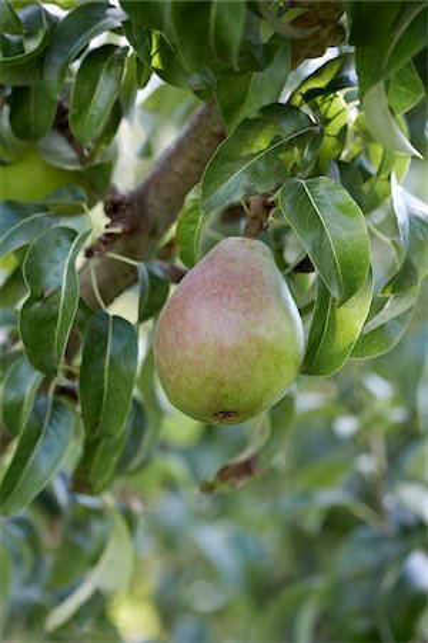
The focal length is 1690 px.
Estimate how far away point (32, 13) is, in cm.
90.6
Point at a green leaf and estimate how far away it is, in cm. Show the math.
Pixel: (50, 296)
Edges: (42, 372), (59, 227)
Size in pixels = √((59 − 42)² + (372 − 227)²) = 146 px
True size ≈ 7.2 cm
Depth = focal length × true size / size in pixels = 1690 × 7.2 / 146 = 83.3 cm
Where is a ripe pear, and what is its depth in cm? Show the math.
Pixel: (228, 336)
Edges: (210, 423), (250, 239)
Size in pixels = √((250 − 210)² + (423 − 239)²) = 188 px
True size ≈ 8.7 cm
Depth = focal length × true size / size in pixels = 1690 × 8.7 / 188 = 78.2 cm
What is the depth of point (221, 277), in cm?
79.5
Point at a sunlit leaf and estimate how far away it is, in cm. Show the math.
Pixel: (107, 375)
Edges: (103, 436), (111, 316)
Size in pixels = √((111 − 103)² + (436 − 316)²) = 120 px
True size ≈ 6.2 cm
Depth = focal length × true size / size in pixels = 1690 × 6.2 / 120 = 87.3 cm
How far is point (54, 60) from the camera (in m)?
0.882
